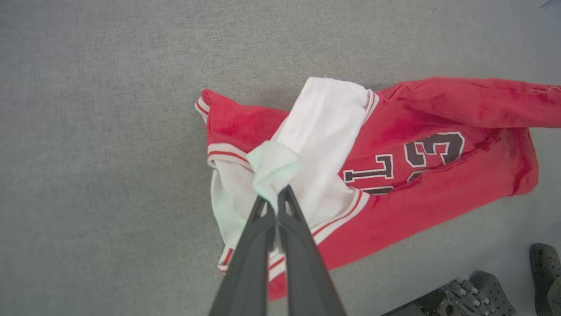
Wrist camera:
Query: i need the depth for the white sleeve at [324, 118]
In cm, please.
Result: 13.6
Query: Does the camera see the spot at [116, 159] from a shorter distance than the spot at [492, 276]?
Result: yes
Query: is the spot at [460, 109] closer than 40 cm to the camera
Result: yes
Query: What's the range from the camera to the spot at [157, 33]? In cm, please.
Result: 21.1
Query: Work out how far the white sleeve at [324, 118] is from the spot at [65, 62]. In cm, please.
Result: 24.5
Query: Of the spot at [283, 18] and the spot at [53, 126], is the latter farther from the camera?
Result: no
